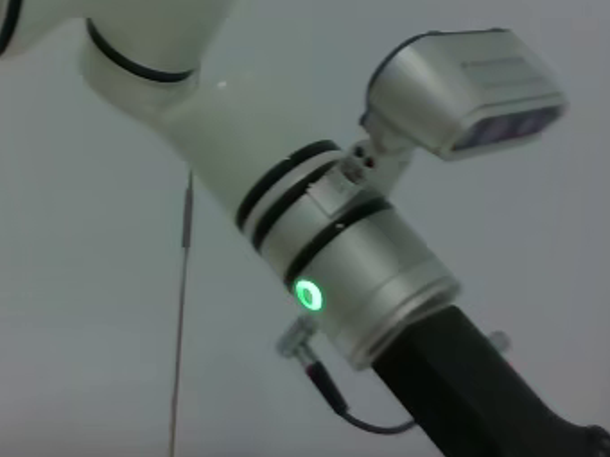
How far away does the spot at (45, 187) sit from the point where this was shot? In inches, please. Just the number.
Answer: 28.5
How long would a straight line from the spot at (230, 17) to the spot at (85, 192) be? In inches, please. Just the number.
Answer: 6.1
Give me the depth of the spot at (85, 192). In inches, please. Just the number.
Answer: 28.7
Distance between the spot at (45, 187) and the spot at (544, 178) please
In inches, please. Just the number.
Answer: 14.1
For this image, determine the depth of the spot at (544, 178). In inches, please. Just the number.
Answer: 31.8
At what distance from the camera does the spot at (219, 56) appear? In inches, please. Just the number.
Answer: 29.1
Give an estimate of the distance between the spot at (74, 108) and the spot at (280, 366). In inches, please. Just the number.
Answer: 9.2
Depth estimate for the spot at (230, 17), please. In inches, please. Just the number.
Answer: 29.0
